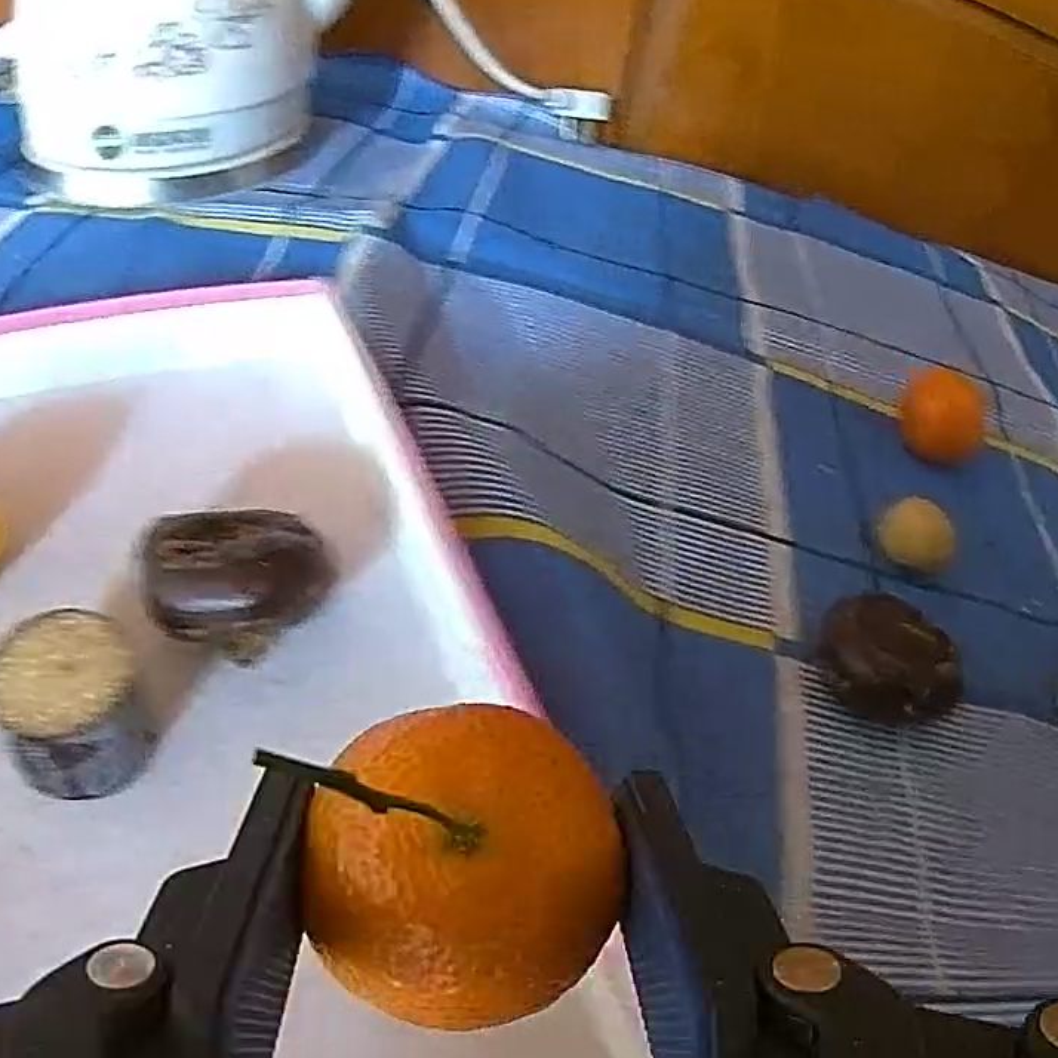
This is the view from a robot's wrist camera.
From the image, the width of the mandarin located at (461, 866) is estimated at 4 centimeters.
